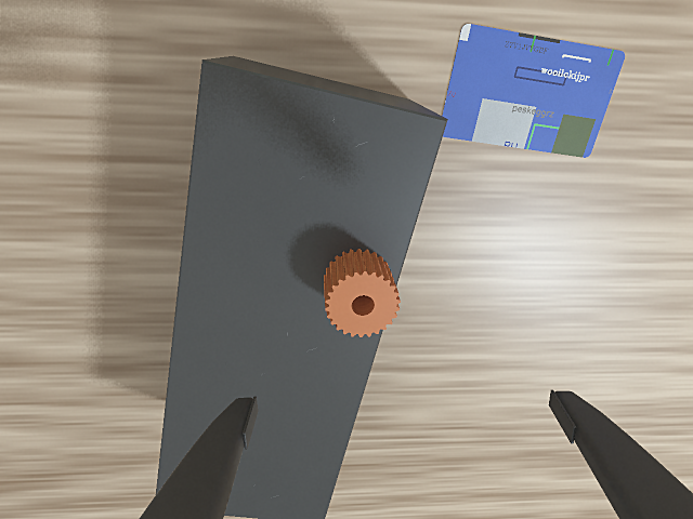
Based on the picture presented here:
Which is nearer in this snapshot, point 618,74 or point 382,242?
point 382,242

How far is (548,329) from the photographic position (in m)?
0.305

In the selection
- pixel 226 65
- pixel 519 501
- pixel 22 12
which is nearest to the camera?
pixel 226 65

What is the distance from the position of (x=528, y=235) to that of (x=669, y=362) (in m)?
0.149

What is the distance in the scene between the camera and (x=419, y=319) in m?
0.295

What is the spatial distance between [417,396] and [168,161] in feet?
0.698

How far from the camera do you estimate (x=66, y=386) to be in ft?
0.973

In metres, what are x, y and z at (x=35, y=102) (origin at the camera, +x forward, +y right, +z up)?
(0.229, -0.150, 0.076)

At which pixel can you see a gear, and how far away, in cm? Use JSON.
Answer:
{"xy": [357, 281], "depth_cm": 17.3}

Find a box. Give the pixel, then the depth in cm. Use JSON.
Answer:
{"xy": [270, 262], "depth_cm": 19.1}

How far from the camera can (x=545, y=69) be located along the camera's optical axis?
0.240 meters

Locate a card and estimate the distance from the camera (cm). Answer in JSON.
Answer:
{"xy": [528, 91], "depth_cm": 24.3}

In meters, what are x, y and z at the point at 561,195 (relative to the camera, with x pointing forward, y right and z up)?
(0.269, 0.121, 0.036)

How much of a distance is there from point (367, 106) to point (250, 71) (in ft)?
0.137

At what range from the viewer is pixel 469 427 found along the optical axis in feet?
1.099

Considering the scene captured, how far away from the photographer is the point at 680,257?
0.955ft

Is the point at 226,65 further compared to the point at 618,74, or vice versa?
the point at 618,74

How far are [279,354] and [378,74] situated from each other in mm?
143

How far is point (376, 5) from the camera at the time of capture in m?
0.223

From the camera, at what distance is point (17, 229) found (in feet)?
0.834
